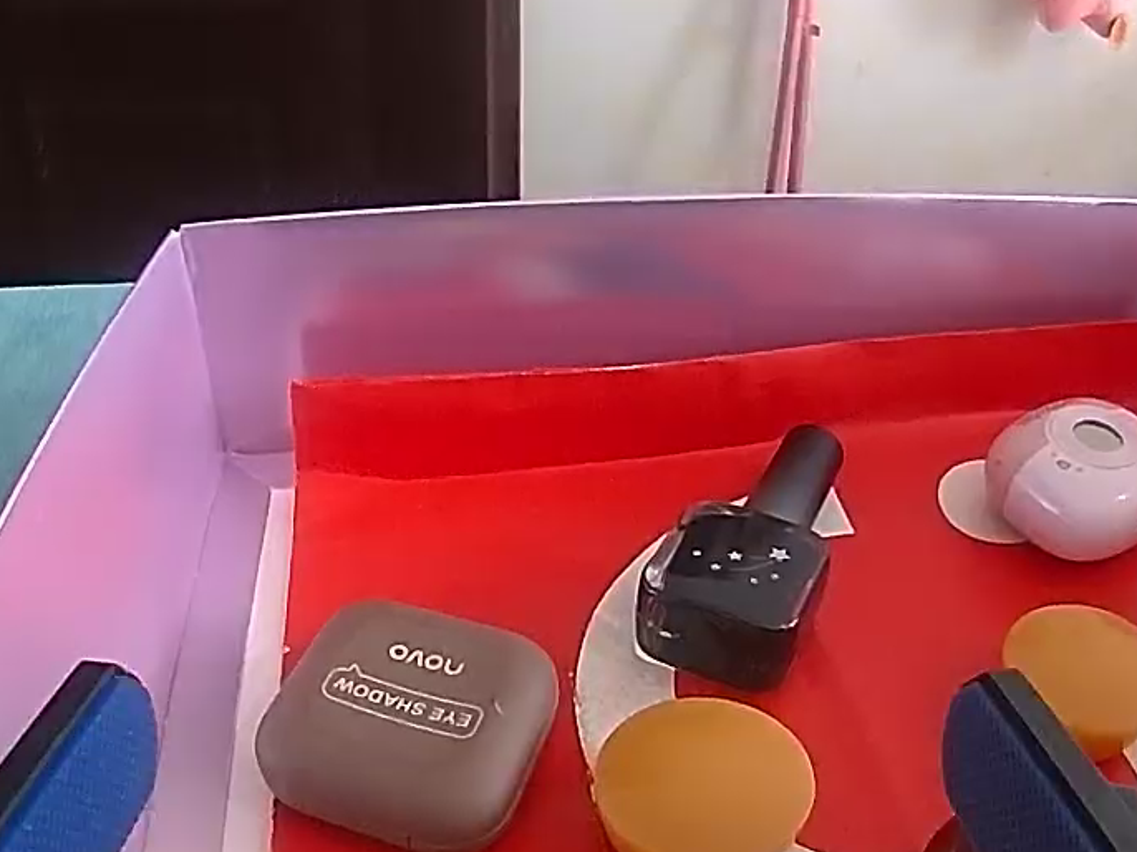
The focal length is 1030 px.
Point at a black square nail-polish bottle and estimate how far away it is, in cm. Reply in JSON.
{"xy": [738, 587], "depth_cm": 19.7}
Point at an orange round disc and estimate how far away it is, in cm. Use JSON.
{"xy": [701, 793], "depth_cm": 15.9}
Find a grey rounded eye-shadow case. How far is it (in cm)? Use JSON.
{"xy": [406, 728], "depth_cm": 17.0}
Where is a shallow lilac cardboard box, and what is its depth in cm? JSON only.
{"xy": [22, 562], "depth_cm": 14.1}
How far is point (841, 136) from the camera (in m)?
1.215
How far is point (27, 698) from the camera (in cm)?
13.5
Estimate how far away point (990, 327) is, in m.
0.267
